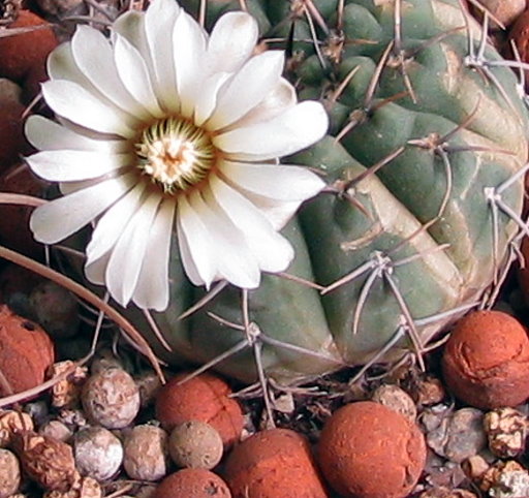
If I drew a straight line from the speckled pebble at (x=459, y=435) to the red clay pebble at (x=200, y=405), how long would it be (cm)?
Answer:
4.4 centimetres.
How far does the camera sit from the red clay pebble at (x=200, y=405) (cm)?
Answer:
30.5 centimetres.
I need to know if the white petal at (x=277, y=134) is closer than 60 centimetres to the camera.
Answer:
Yep.
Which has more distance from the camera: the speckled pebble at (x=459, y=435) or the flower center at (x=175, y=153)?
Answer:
The speckled pebble.
